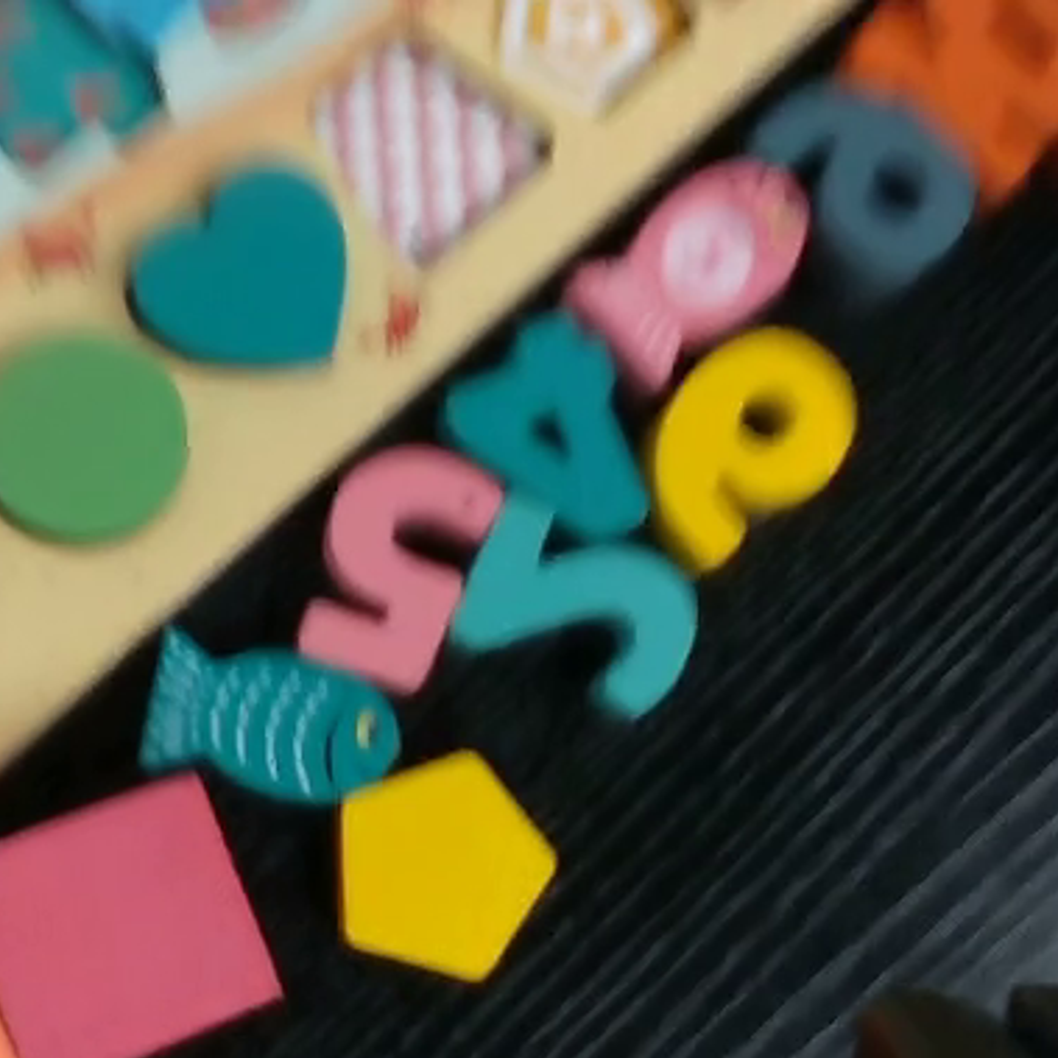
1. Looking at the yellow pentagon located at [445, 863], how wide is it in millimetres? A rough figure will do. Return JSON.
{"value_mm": 33}
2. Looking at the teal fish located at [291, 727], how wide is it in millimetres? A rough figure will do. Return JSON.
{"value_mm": 23}
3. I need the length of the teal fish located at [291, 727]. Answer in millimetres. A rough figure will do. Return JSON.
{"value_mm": 39}
